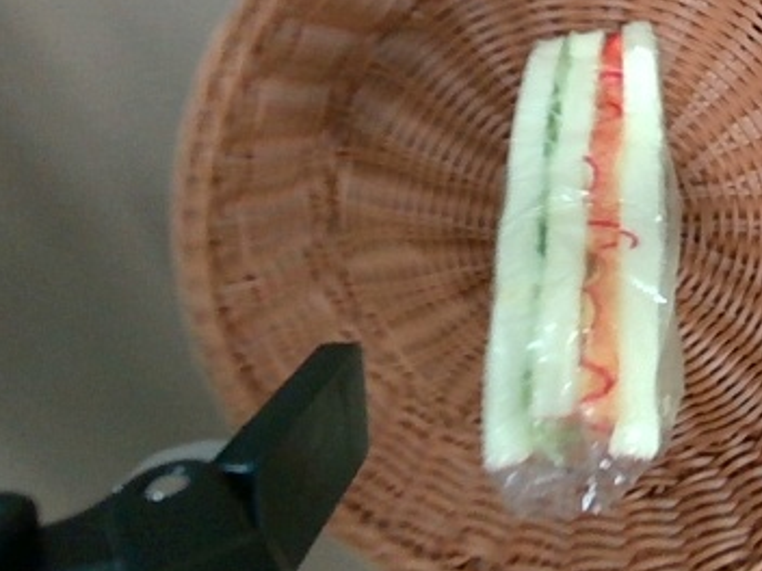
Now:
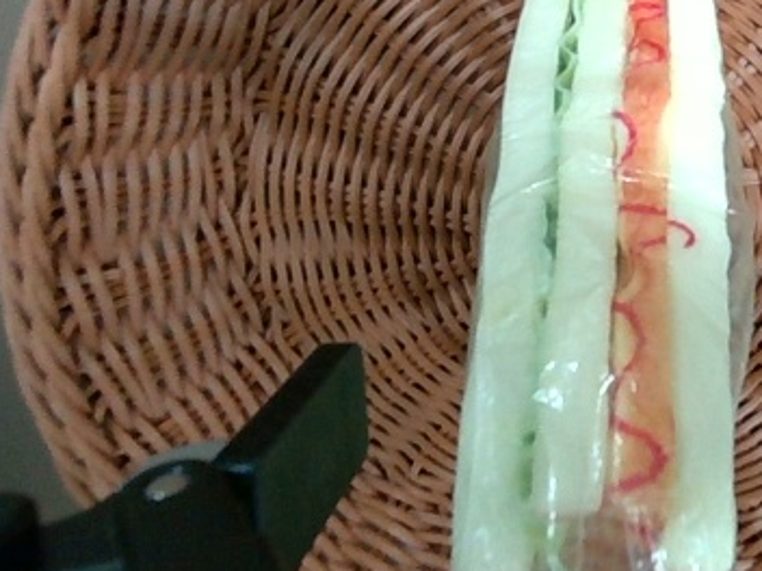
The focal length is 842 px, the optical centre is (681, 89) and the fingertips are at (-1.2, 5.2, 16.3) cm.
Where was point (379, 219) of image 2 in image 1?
[433, 236]
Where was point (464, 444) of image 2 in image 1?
[486, 380]
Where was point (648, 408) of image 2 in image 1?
[601, 352]
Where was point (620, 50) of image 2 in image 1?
[590, 111]
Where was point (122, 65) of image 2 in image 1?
[249, 138]
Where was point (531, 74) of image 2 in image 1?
[528, 131]
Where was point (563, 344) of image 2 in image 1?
[547, 314]
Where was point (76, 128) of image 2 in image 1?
[222, 183]
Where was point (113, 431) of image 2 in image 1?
[258, 393]
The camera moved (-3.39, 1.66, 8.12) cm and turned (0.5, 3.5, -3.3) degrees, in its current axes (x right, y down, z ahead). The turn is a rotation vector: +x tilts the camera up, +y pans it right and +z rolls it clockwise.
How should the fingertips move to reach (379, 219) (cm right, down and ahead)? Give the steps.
Match in image 1: (433, 236)
Lens distortion: small
With the camera's turn undone = (433, 236) rotated by (-0.5, -3.5, 3.3) degrees = (367, 230)
Parallax in x = 367 - 379 = -12 px
Pixels from centre = 367 - 681 = -314 px
Depth = (focal length · move right - pixels from centre · move ahead) / parallax = (842 · (-3.39) - (-314) · 8.12) / (-12) = (-2854.38 - (-2549.68)) / (-12) = -304.7 / (-12) = 25.4 cm
Right of the camera = (x - centre x) · depth / focal length = (379 - 681) · 25.4 / 842 = -9.1 cm
Down from the camera = (y - centre y) · depth / focal length = (219 - 89) · 25.4 / 842 = 3.9 cm
From the fingertips = (right, down, depth) - fingertips = (-9.1, 3.9, 25.4) - (-1.2, 5.2, 16.3) = (-7.9, -1.3, 9.1) cm
Between the fingers? no
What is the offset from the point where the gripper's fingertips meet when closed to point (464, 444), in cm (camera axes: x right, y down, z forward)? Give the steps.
Match in image 1: (486, 380)
Lens distortion: small
With the camera's turn undone = (486, 380) rotated by (-0.5, -3.5, 3.3) degrees = (413, 380)
Parallax in y = 380 - 444 = -64 px
Pixels from centre = 380 - 89 = 291 px
Depth = (focal length · move down - pixels from centre · move ahead) / parallax = (842 · 1.66 - 291 · 8.12) / (-64) = (1397.72 - 2362.92) / (-64) = -965.2 / (-64) = 15.1 cm
Right of the camera = (x - centre x) · depth / focal length = (464 - 681) · 15.1 / 842 = -3.9 cm
Down from the camera = (y - centre y) · depth / focal length = (444 - 89) · 15.1 / 842 = 6.4 cm
From the fingertips = (right, down, depth) - fingertips = (-3.9, 6.4, 15.1) - (-1.2, 5.2, 16.3) = (-2.7, 1.2, -1.2) cm
Between the fingers? maybe
